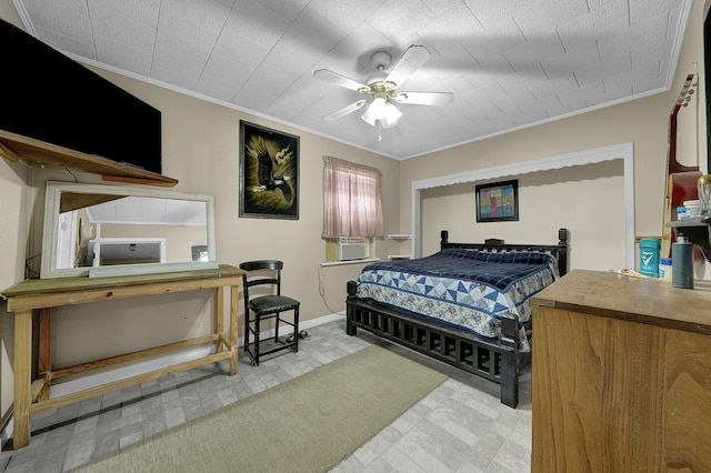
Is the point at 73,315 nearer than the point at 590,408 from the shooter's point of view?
No

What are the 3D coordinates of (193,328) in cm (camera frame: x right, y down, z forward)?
(-160, 90, 267)

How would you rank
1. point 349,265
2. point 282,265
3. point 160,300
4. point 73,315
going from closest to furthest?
point 73,315
point 160,300
point 282,265
point 349,265

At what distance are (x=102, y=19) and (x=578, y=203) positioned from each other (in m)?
4.86

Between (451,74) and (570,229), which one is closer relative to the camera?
(451,74)

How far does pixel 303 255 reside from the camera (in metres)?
3.57

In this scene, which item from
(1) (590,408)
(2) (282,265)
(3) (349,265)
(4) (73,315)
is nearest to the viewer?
(1) (590,408)

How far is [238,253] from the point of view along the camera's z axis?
9.84 ft

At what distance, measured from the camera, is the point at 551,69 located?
7.53 ft

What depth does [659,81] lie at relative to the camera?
2461mm

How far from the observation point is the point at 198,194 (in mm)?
2682

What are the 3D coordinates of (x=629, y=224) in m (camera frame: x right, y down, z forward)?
(2.77, -0.12, 2.74)

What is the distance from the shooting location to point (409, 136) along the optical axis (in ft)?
12.5

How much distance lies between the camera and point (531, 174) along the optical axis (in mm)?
3770

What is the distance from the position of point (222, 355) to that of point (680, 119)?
407cm

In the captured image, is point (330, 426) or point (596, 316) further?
point (330, 426)

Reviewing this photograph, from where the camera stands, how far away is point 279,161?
329cm

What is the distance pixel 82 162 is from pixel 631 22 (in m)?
3.82

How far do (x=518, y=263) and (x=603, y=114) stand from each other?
1822 mm

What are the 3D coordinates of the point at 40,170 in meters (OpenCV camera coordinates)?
(-2.33, -0.49, 2.00)

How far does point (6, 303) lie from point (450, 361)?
308 cm

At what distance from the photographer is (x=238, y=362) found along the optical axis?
2.60 metres

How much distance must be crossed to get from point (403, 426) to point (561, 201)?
11.3ft
